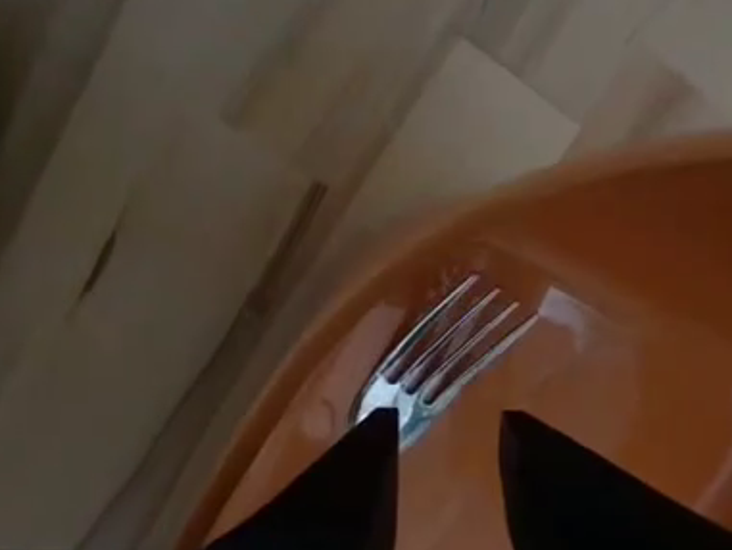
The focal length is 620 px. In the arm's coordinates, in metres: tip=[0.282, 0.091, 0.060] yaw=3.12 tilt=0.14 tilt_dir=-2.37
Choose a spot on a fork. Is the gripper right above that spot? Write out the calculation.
Fork: pixel (419, 391)
Spot straight below the gripper: (415, 345)
Error right in the picture ≈ 0.002 m
Error up in the picture ≈ -0.015 m
Picture right, in the arm's axes = (cos(yaw), sin(yaw)) = (cos(3.12), sin(3.12)) = (-1.000, 0.022)
Picture up, in the arm's axes = (-sin(yaw), cos(yaw)) = (-0.022, -1.000)
Move = error right · picture right + error up · picture up = 0.002 · (-1.000, 0.022) + (-0.015) · (-0.022, -1.000) = (-0.002, 0.015) m
Goal = tip + move = (0.282, 0.091) + (-0.002, 0.015) = (0.280, 0.106) m
Distance to move = √((-0.002)² + 0.015²) = 0.015 m
Lined up (within 0.02 m)? 0.015 < 0.02, so yes
